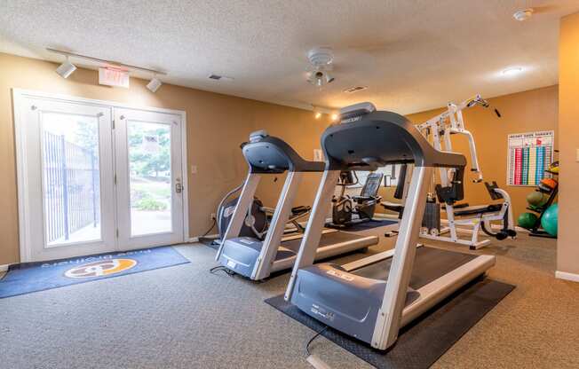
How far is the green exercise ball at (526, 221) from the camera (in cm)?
478.9
